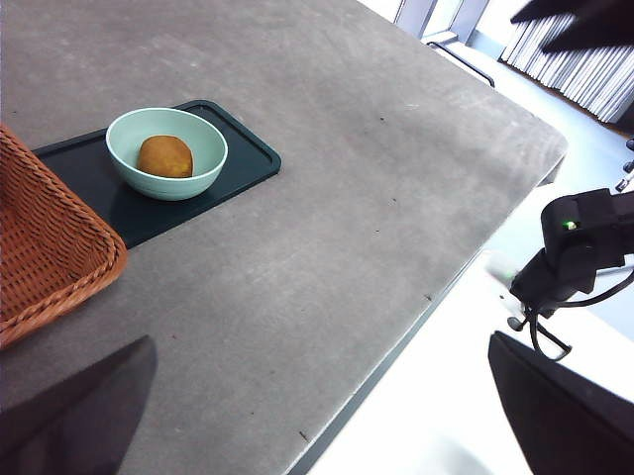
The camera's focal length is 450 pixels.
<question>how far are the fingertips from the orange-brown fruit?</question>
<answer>40.5 cm.</answer>
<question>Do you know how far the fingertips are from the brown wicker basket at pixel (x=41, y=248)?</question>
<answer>38.5 cm.</answer>
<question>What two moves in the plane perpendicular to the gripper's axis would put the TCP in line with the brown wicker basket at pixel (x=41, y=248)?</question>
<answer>25.7 cm left, 8.1 cm down.</answer>
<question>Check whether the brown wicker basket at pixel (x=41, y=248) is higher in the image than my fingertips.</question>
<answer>Yes.</answer>
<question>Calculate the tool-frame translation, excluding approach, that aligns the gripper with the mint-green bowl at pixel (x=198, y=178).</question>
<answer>13.1 cm left, 3.4 cm down.</answer>
